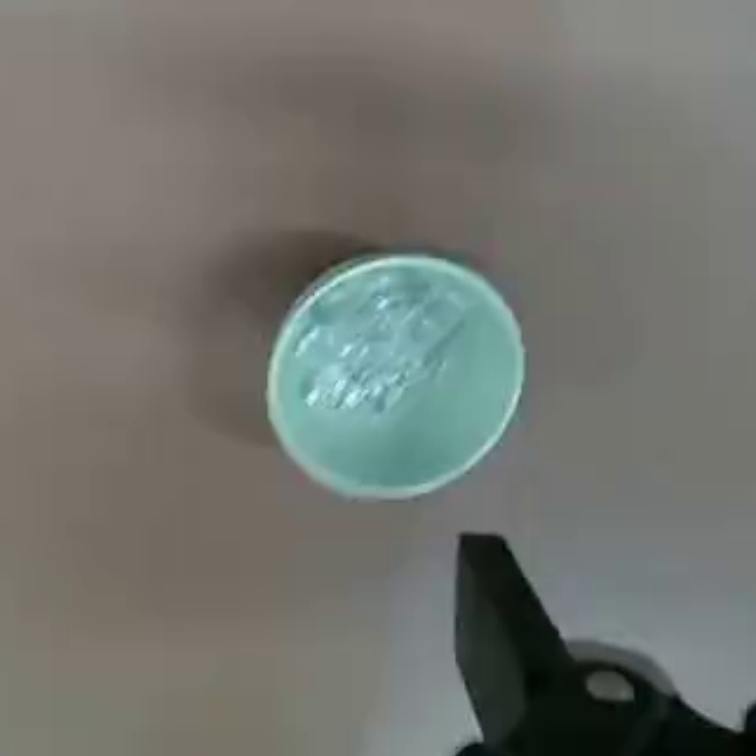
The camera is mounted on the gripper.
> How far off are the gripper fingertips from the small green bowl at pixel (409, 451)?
My estimate: 305 millimetres.
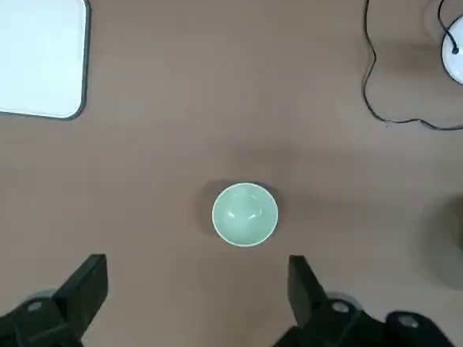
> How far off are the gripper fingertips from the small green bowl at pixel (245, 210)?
My estimate: 449 millimetres.
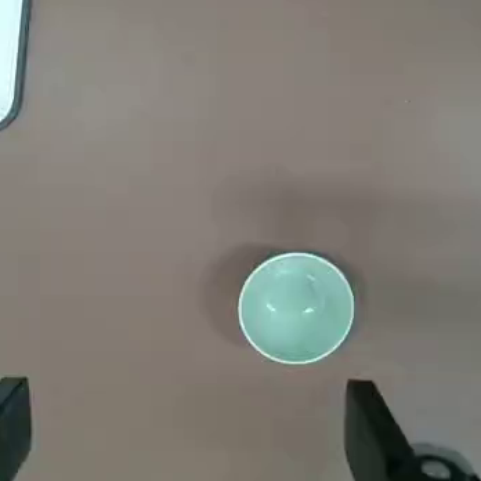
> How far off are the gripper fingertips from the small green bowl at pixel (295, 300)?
My estimate: 450 millimetres.
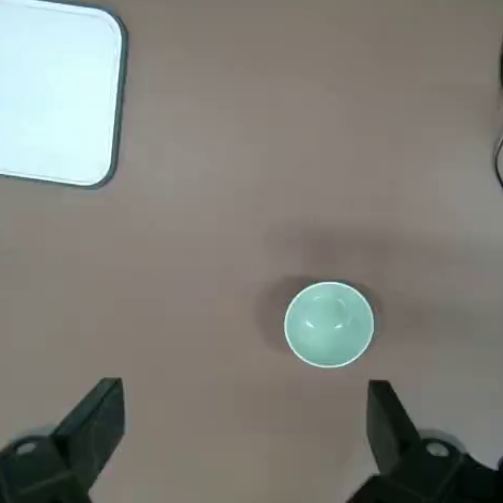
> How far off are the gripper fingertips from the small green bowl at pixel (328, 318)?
My estimate: 450 millimetres.
